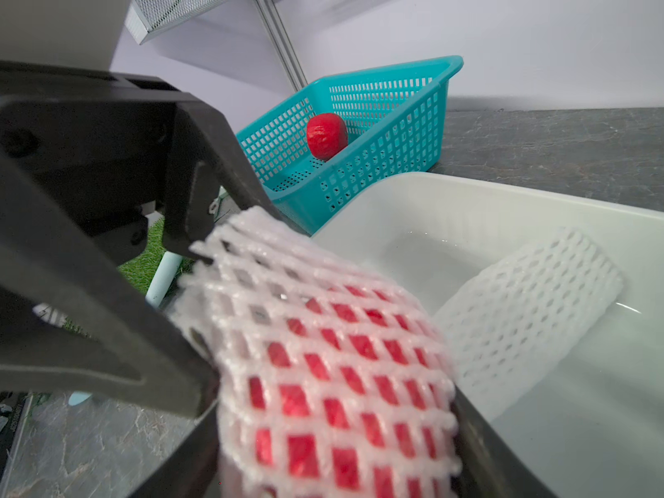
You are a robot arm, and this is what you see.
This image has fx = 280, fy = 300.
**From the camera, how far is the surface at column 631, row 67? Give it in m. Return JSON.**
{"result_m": 0.284}

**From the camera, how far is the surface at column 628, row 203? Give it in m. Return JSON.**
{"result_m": 0.213}

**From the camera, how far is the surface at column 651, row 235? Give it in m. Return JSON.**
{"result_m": 0.134}

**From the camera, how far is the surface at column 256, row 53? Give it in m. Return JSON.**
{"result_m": 0.675}

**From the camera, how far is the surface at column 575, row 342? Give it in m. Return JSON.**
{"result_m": 0.163}

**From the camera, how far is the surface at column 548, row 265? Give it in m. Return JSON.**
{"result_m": 0.163}

